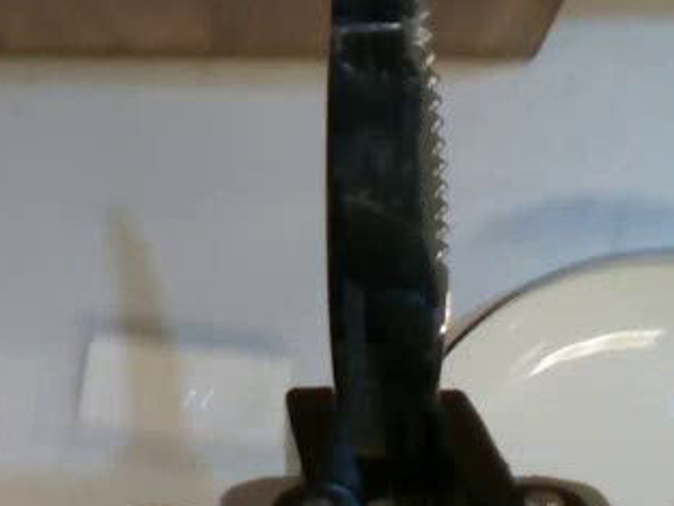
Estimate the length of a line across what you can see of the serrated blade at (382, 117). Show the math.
Physical span ~ 1.5 cm
Endpoints: (328, 117), (438, 117)
Span in the image = 438 - 328 = 110 px
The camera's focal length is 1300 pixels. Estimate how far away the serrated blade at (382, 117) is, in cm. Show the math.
Depth = focal length * physical span / span in the image = 1300 * 1.5 / 110 = 17.7 cm
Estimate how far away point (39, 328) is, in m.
0.480
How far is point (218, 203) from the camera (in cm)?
47.3
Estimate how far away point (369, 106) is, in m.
0.167
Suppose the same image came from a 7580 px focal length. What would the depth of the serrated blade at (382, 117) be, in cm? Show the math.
Depth = focal length * physical span / span in the image = 7580 * 1.5 / 110 = 103.4 cm
